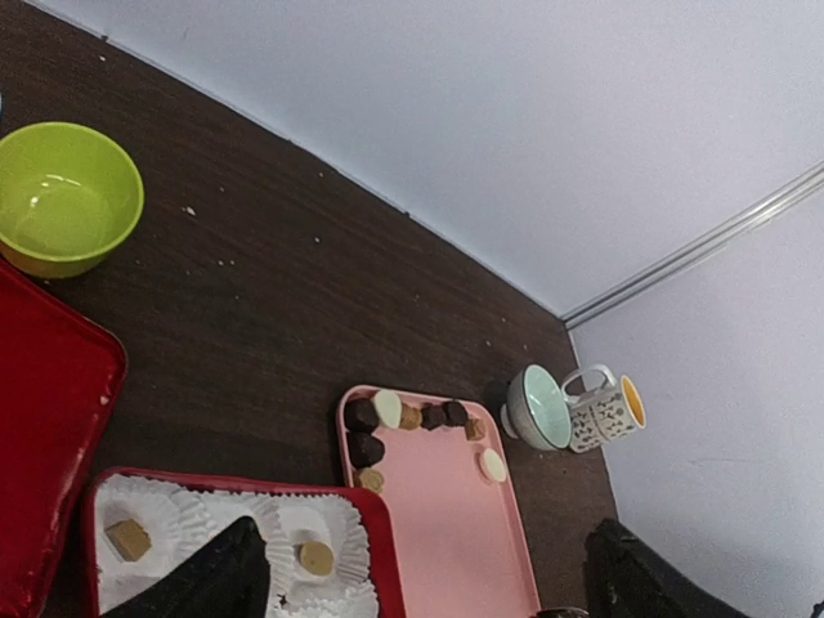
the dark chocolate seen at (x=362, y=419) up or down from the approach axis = down
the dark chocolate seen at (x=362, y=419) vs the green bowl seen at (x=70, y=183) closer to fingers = the dark chocolate
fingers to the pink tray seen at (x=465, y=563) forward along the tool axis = 0.17 metres
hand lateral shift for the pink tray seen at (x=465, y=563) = right: 0.04 metres
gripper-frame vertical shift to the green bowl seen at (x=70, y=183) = up: 0.08 metres
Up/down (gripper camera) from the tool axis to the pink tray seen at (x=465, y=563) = down
